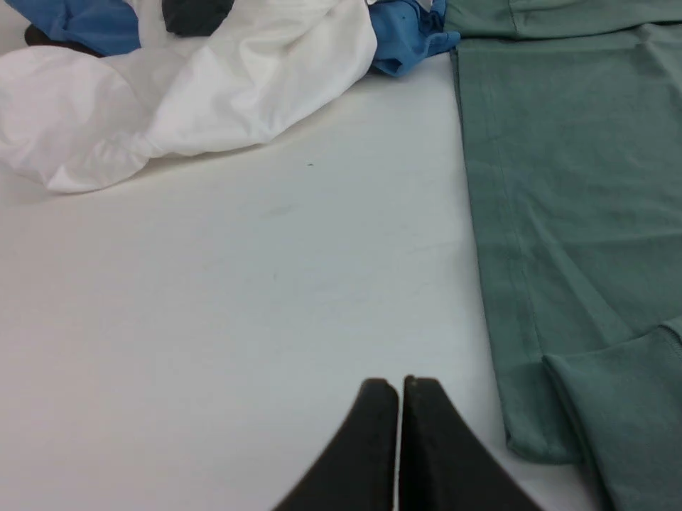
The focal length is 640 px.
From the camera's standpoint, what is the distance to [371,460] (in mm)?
85

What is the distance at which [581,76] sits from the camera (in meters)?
0.43

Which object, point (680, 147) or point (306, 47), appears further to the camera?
point (306, 47)

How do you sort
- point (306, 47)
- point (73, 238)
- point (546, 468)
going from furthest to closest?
1. point (306, 47)
2. point (73, 238)
3. point (546, 468)

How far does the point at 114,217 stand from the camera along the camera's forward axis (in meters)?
0.40

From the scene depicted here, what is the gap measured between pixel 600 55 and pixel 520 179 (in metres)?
0.16

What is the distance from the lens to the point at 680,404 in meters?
0.23

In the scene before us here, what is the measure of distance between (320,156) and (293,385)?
0.18 m

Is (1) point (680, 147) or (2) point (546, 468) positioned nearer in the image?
(2) point (546, 468)

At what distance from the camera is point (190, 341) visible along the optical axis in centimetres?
31.0

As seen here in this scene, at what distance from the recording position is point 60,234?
393mm

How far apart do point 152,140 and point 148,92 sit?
0.09 meters

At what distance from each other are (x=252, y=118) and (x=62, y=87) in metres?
0.15

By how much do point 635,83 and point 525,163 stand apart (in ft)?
0.35

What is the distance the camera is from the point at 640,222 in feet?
1.06

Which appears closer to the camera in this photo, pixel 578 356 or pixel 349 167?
pixel 578 356

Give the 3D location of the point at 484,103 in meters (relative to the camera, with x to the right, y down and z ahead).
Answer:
(0.099, -0.105, 0.437)

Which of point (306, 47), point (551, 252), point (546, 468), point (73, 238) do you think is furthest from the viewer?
point (306, 47)

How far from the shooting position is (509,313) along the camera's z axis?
0.29 m

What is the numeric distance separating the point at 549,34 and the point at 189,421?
401mm

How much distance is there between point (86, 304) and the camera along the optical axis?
13.44 inches

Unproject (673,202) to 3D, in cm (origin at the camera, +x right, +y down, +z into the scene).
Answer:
(17.6, -2.8, 33.0)

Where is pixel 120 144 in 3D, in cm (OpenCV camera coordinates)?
(-13.6, -6.9, 41.1)
